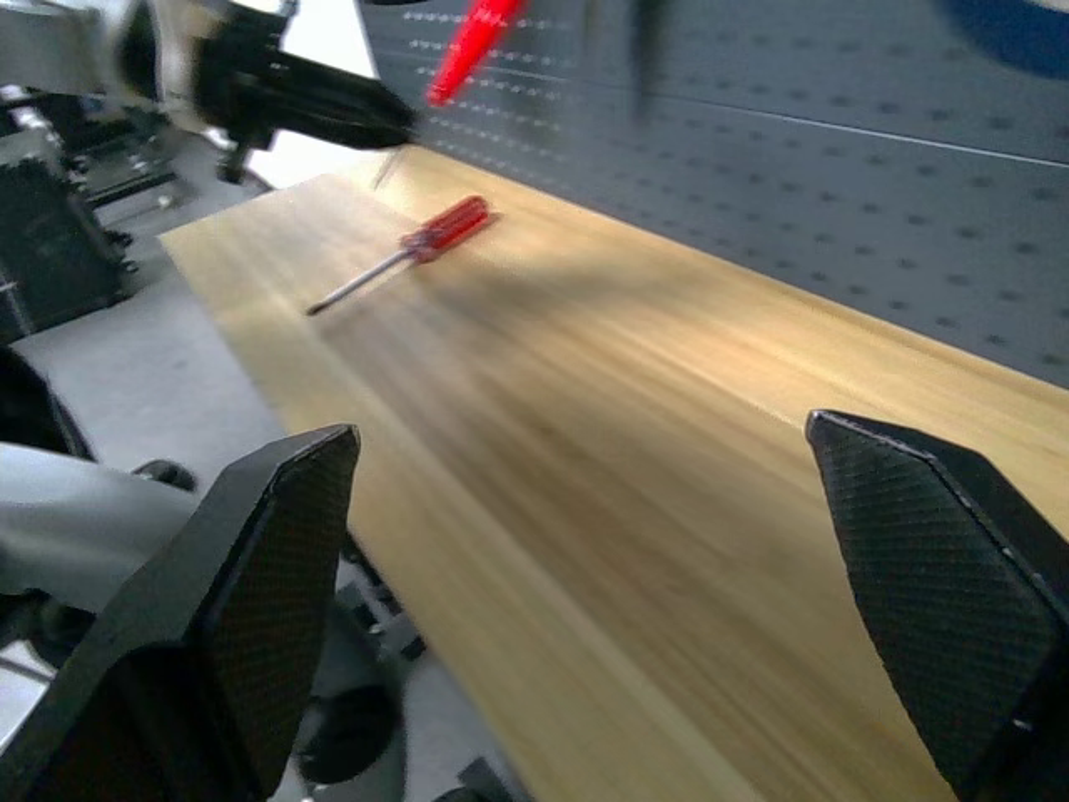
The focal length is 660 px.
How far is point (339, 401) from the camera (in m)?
0.41
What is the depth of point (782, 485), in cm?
28.4
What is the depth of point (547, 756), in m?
0.22
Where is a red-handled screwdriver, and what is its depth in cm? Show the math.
Pixel: (443, 233)
Endpoints: (313, 315), (487, 205)
Apparent size = sqrt((487 - 313)**2 + (315 - 205)**2) = 206 px
Real size ~ 16.7 cm
Depth = focal length * real size / apparent size = 660 * 16.7 / 206 = 53.5 cm
